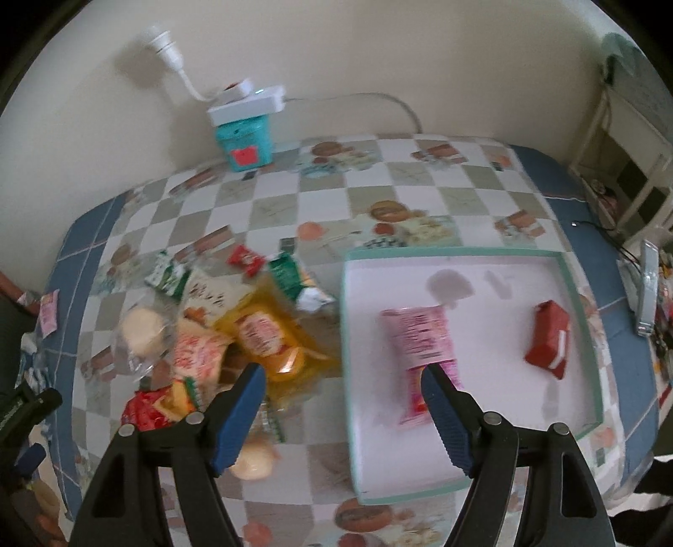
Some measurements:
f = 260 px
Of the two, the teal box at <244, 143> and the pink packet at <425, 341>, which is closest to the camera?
the pink packet
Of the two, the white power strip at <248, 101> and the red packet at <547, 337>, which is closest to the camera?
the red packet
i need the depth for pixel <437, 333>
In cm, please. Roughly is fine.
20 centimetres
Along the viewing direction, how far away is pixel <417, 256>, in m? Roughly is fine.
0.26 metres
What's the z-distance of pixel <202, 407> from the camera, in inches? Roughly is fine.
7 inches
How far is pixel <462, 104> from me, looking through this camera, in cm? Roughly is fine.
34 centimetres
